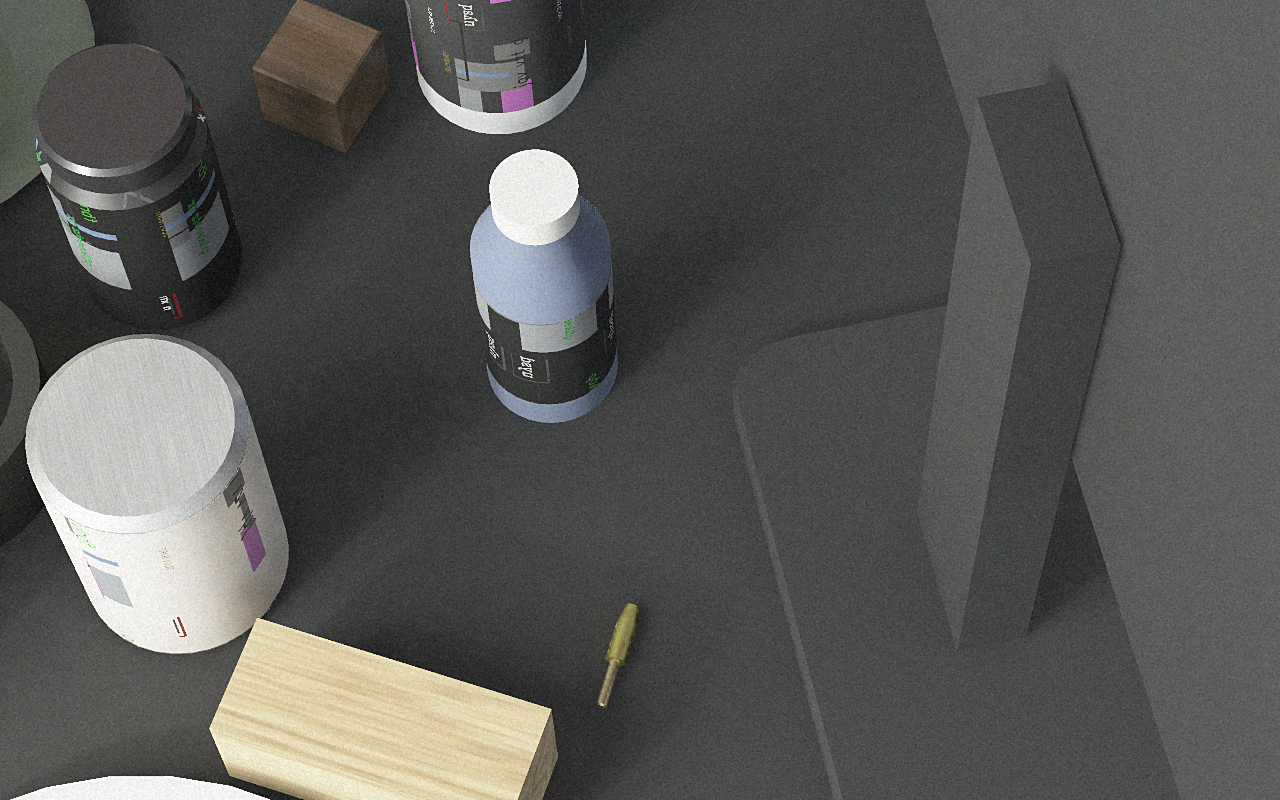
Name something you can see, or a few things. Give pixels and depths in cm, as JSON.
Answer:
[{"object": "jar", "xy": [137, 185], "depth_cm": 101.0}, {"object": "bottle", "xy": [544, 290], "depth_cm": 99.6}]

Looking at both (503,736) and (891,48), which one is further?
(891,48)

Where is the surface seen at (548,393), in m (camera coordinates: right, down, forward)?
(-0.033, -0.002, 1.057)

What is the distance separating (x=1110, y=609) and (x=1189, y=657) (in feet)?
0.729

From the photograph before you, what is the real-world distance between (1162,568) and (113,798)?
382 mm

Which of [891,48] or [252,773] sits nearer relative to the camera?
[252,773]

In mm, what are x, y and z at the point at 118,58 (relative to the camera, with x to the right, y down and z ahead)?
(-183, -120, 1022)

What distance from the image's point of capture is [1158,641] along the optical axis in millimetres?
838

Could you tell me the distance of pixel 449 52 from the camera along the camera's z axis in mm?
1094

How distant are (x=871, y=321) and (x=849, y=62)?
4.85 inches

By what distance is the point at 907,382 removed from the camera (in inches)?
42.18

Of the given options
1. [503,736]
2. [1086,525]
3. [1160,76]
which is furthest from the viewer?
[1086,525]

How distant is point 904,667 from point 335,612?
0.671 ft

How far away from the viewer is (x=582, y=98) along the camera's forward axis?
3.754 ft

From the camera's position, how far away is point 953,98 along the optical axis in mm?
1140

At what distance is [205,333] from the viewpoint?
43.28 inches

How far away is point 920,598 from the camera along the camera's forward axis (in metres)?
1.031

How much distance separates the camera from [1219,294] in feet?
2.315
